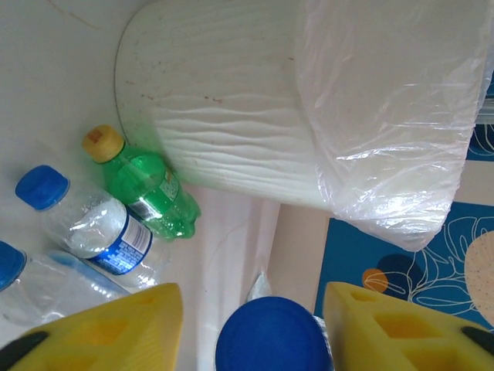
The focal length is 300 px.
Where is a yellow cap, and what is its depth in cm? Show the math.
Pixel: (103, 143)
Edge pixels: (90, 131), (115, 156)
Apparent size = sqrt((115 - 90)^2 + (156 - 131)^2) = 35 px
True size ≈ 3.0 cm
Distance from the camera = focal length * true size / apparent size = 300 * 3.0 / 35 = 25.7 cm
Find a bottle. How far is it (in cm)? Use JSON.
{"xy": [140, 179], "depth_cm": 27.9}
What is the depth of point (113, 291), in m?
0.275
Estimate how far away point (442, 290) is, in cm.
69.1
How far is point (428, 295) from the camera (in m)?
0.698
